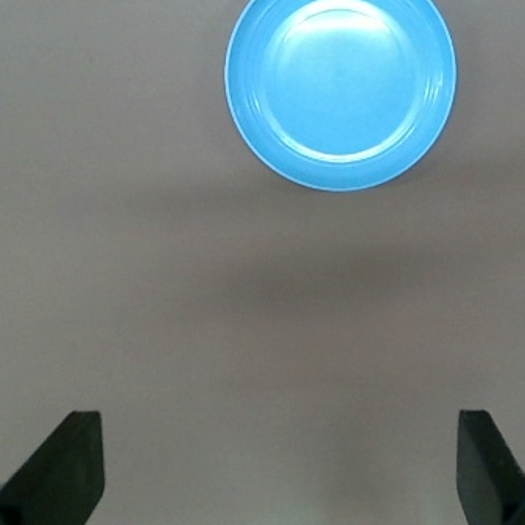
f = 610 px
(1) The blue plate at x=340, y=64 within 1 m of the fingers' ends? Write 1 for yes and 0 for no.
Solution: 1
